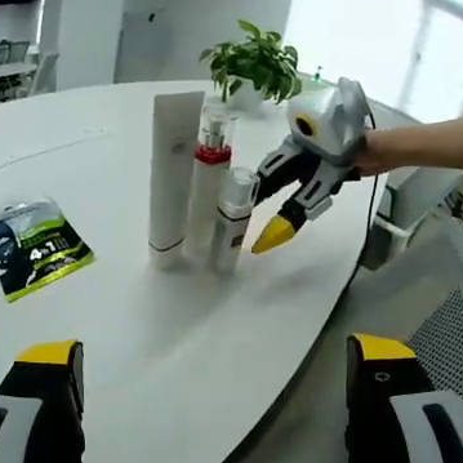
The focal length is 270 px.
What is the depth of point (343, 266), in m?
0.36
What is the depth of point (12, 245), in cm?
26.8
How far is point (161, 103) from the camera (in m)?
0.19
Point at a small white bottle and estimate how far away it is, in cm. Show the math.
Position in the image: (237, 200)
Endpoints: (217, 215), (247, 224)
Size in the image = √((247 - 217)² + (224 - 215)²) = 31 px
Actual size ≈ 3.0 cm
Depth = focal length · actual size / size in the image = 270 · 3.0 / 31 = 26.1 cm
